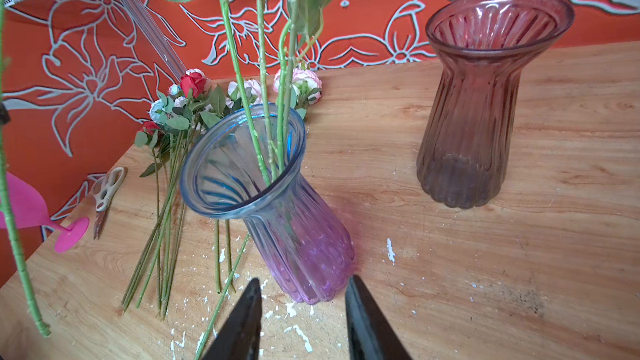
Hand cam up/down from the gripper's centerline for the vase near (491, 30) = up
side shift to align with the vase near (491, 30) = right 7.0 inches
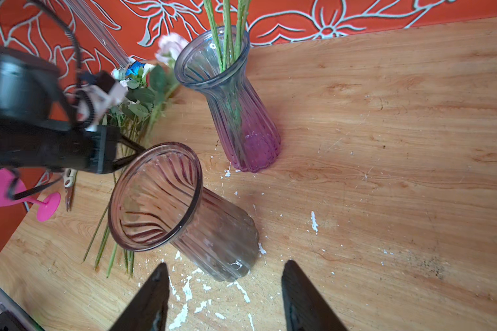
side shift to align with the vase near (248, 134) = right 1.2 inches
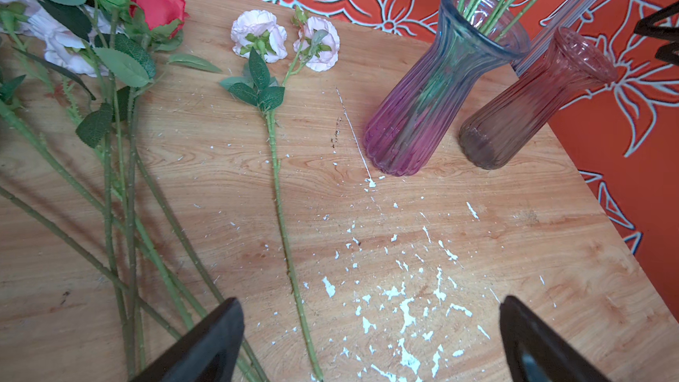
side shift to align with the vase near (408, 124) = right 2.0 inches
